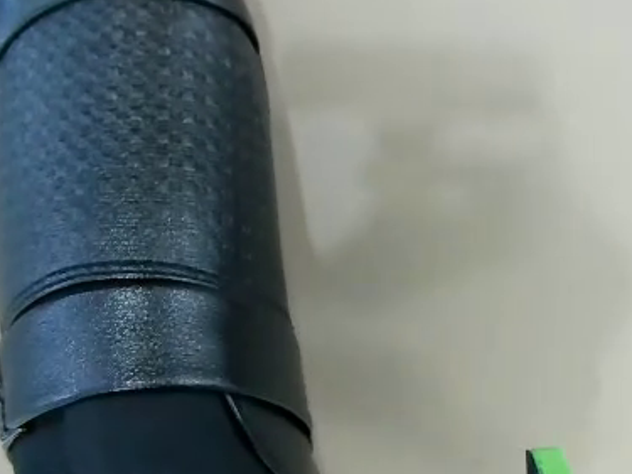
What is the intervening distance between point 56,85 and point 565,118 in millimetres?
150

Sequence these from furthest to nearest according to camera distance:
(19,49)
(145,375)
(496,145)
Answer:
(496,145) → (19,49) → (145,375)

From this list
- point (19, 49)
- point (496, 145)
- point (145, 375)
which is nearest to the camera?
point (145, 375)

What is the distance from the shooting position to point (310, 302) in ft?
0.650

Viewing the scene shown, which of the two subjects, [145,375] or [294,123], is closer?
[145,375]

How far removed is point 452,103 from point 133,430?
0.437 feet

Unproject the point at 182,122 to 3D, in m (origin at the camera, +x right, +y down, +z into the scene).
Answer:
(-0.031, -0.027, 0.140)

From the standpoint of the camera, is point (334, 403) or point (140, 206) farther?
point (334, 403)

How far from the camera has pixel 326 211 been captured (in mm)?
193

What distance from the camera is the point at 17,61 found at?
14.4cm

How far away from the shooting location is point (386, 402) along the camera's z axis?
0.204 meters

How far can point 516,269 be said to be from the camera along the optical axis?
194 millimetres

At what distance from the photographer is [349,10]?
0.181 m

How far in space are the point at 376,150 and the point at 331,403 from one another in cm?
8.7

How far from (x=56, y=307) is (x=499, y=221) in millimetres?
135

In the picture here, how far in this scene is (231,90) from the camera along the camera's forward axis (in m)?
0.150

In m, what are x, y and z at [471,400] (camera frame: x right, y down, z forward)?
(0.054, 0.057, 0.204)

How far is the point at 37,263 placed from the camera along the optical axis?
128 mm

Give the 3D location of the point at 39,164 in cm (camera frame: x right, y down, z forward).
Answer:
(-6.5, -1.8, 13.4)

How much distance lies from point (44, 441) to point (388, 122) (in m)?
0.132

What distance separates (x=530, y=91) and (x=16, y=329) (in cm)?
16.1

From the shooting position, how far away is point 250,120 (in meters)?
0.153

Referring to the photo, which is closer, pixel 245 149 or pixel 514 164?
pixel 245 149
